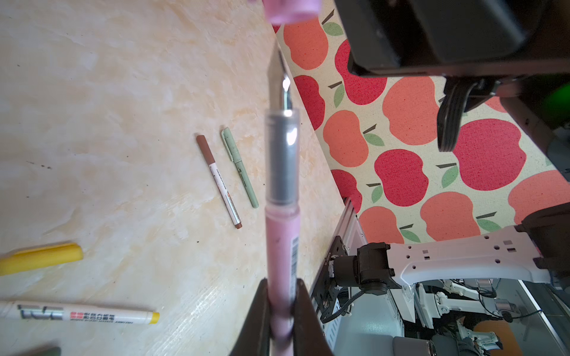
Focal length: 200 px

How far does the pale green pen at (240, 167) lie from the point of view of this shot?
341 millimeters.
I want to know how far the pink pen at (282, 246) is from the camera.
67 millimeters.
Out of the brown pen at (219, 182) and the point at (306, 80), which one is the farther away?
The point at (306, 80).
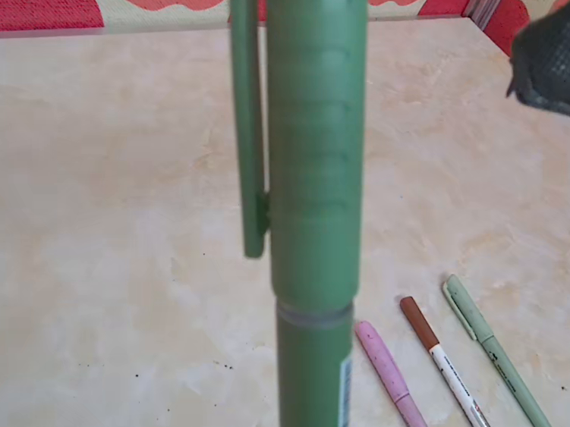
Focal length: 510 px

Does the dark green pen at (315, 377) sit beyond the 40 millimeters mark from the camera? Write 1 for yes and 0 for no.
1
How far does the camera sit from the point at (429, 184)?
525 millimeters.
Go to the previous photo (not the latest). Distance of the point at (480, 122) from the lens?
509 millimeters.
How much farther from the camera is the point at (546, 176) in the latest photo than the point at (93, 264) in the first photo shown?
414 millimeters.
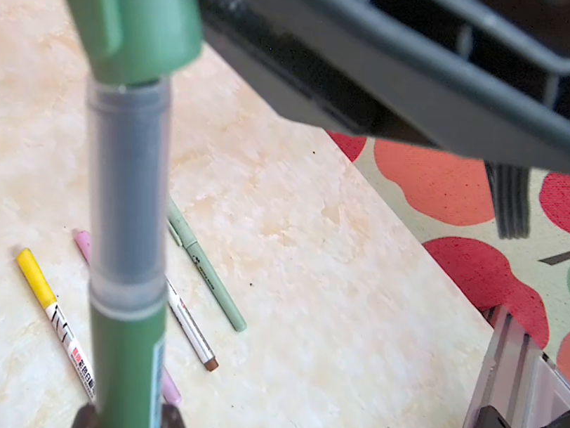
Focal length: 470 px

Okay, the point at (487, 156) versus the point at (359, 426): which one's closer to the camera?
The point at (487, 156).
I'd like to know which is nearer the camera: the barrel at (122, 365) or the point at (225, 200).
The barrel at (122, 365).
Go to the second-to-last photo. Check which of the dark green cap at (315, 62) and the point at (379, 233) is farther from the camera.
The point at (379, 233).
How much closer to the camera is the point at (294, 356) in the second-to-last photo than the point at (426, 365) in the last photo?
528 millimeters.
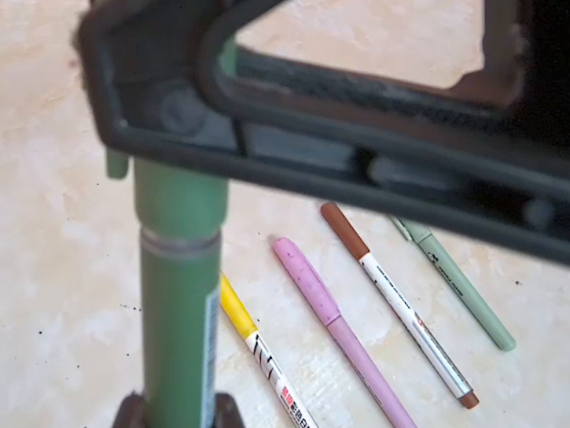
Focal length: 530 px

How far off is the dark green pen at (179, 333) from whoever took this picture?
76 millimeters.
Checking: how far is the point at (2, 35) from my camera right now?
386 millimeters.
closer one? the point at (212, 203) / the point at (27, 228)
The point at (212, 203).
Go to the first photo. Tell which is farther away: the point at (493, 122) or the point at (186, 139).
The point at (493, 122).
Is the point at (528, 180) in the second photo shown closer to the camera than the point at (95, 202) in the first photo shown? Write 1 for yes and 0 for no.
0
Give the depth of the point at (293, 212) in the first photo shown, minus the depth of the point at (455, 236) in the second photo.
-424 millimeters.
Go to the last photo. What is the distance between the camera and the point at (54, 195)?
342 millimeters.
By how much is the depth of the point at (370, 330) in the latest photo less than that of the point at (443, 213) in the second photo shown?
124 millimeters.
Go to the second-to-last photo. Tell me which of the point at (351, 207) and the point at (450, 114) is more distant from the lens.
The point at (351, 207).
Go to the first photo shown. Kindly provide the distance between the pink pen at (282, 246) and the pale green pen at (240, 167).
284 millimeters.
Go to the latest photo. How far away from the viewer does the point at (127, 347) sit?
318 millimeters.
